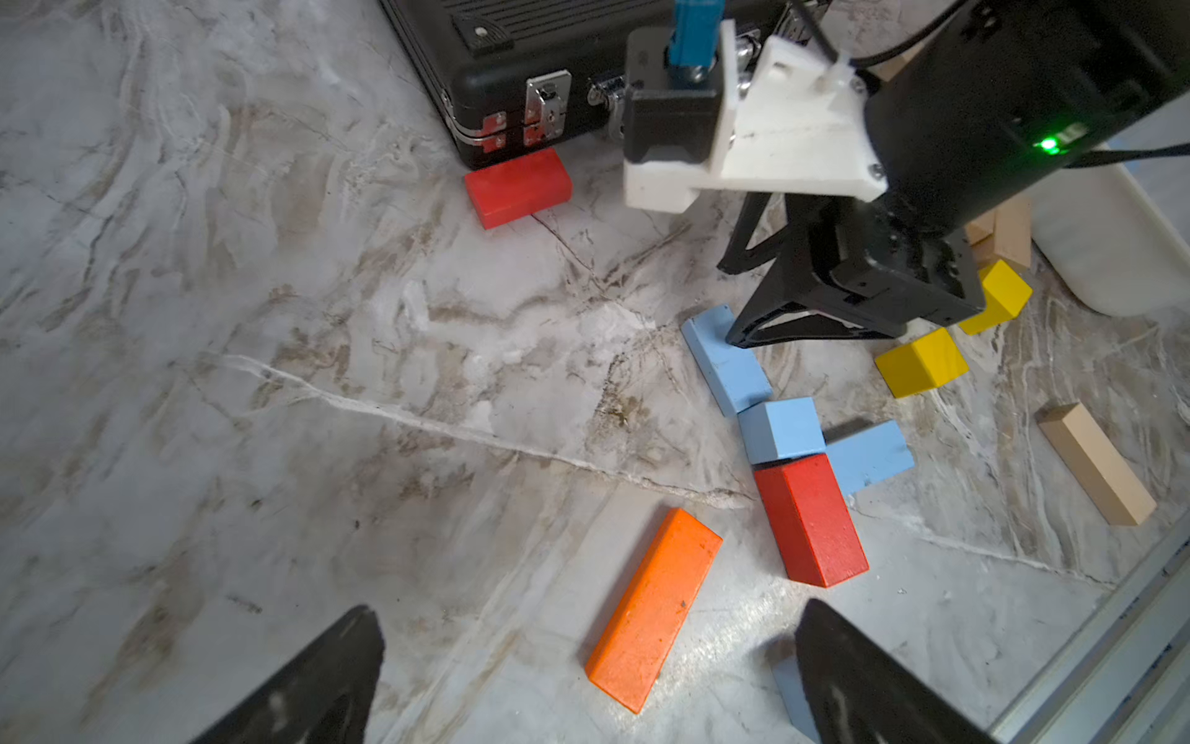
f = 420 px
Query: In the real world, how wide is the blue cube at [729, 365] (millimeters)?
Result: roughly 31 millimeters
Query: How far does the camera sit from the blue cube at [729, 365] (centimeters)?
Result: Maybe 24.9 centimeters.
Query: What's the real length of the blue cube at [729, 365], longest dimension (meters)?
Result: Looks like 0.059 meters.
